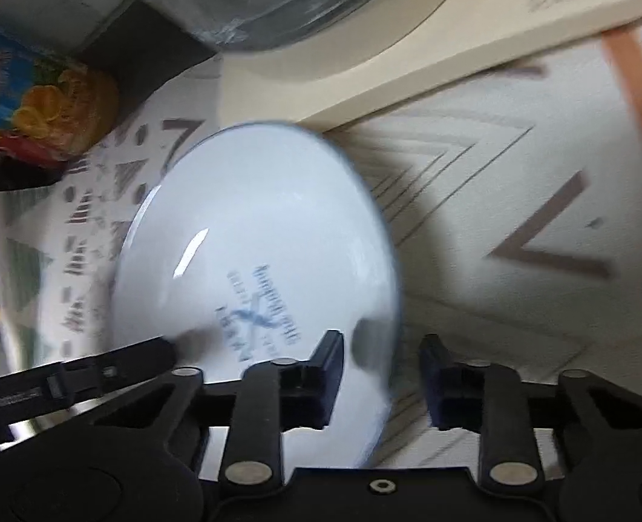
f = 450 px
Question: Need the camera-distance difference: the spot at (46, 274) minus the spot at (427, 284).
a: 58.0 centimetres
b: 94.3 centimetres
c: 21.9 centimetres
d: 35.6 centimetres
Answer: c

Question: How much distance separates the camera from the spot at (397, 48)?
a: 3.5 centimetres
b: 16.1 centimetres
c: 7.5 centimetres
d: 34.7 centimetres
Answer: b

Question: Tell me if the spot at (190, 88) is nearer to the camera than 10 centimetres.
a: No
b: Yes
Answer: a

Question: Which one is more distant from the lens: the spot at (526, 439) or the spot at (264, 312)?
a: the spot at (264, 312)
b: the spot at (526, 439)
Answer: a

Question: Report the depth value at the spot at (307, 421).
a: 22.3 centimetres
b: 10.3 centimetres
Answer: b

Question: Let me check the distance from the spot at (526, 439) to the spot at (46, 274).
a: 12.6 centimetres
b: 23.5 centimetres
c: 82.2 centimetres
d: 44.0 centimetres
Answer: d

